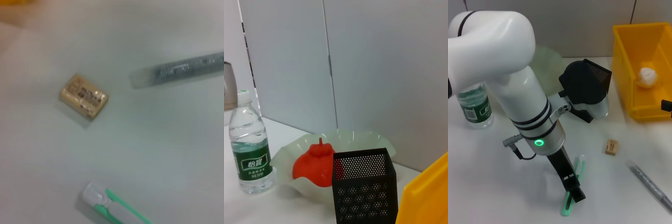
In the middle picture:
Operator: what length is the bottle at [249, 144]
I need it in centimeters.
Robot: 17.7
